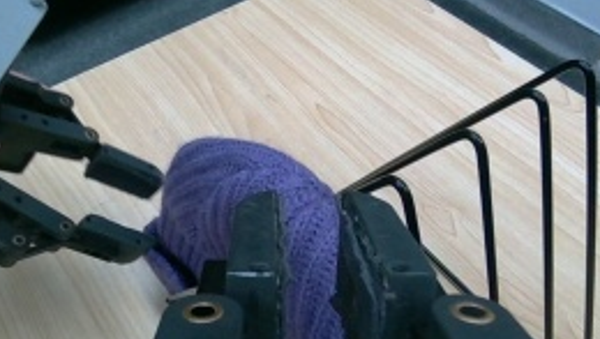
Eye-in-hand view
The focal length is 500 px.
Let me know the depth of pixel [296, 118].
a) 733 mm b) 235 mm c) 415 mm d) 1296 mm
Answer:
c
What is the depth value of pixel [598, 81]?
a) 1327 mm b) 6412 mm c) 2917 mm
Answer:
a
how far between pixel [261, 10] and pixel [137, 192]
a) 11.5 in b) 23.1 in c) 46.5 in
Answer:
a
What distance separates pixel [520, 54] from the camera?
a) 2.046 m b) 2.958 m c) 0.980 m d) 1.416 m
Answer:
d
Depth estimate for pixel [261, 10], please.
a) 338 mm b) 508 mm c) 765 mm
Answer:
b
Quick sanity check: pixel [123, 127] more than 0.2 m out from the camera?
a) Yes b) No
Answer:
a
